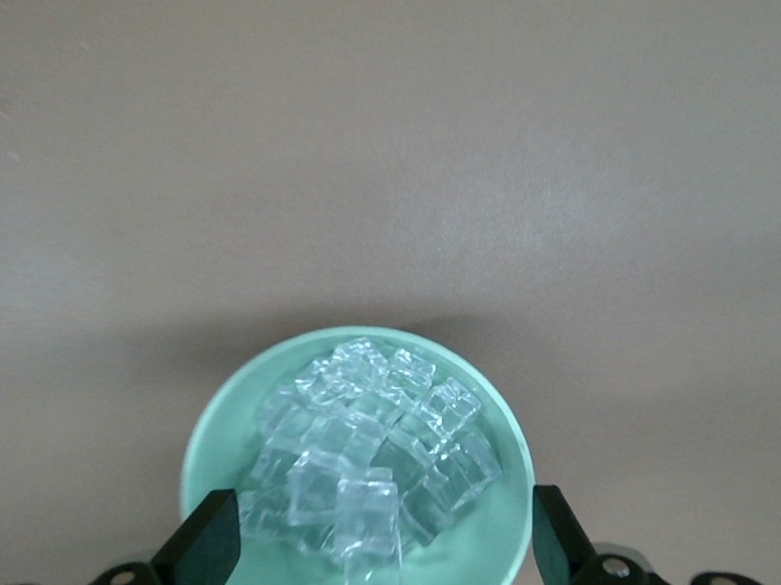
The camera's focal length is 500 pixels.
**Question:** Say how the jaws should travel, in their own frame, to arrive at the pale green bowl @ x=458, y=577.
**Answer:** Right 2.8 cm; down 5.5 cm; forward 3.9 cm

